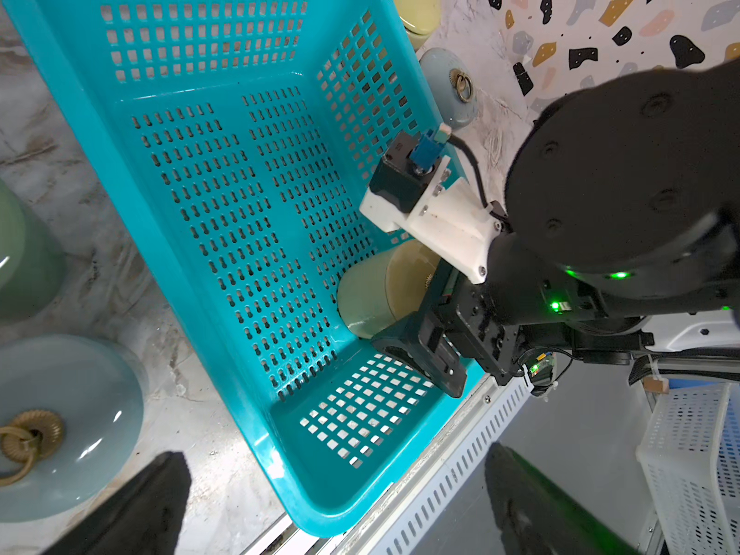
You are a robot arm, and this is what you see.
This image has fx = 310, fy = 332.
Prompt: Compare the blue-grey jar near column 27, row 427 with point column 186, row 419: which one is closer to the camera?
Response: the blue-grey jar near column 27, row 427

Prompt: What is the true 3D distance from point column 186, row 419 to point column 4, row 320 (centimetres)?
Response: 12.9 centimetres

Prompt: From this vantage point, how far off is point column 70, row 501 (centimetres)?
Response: 12.7 centimetres

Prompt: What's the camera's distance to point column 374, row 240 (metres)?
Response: 0.354 metres

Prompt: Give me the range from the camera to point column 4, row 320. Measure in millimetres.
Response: 166 millimetres

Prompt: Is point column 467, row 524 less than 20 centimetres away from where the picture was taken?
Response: nope

